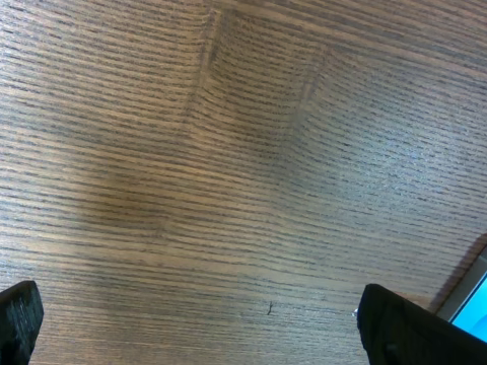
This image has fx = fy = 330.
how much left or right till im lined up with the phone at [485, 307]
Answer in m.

0.134 m right

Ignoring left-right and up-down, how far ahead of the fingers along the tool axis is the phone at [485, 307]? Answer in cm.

4.3 cm

